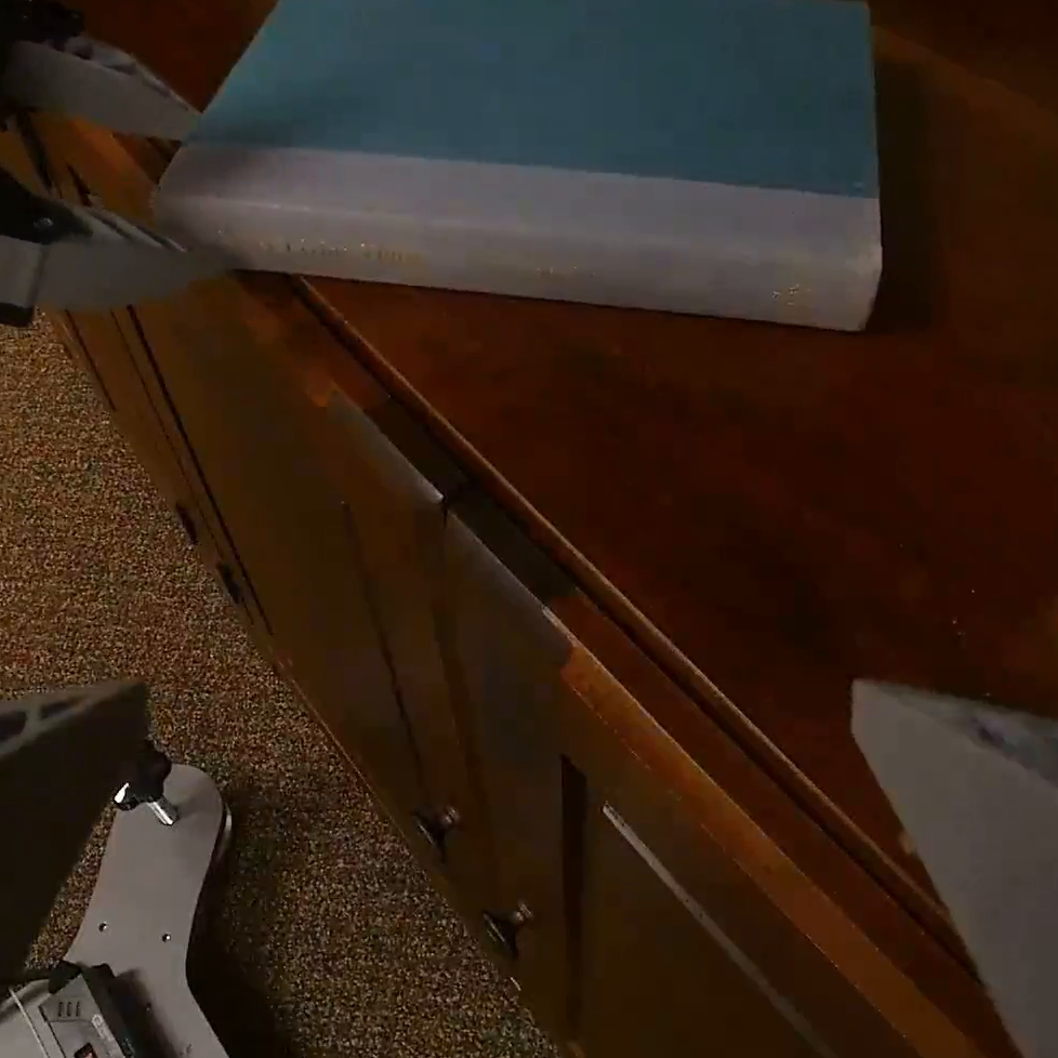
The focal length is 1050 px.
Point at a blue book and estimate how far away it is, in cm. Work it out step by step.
Pixel: (454, 129)
Edges: (213, 100), (878, 168)
Span in pixels = √((878 - 213)² + (168 - 100)²) = 668 px
Actual span ≈ 23.8 cm
Depth = focal length × actual span / span in pixels = 1050 × 23.8 / 668 = 37.4 cm
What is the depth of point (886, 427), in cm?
30.8
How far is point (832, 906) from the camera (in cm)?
23.2
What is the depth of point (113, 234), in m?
0.308
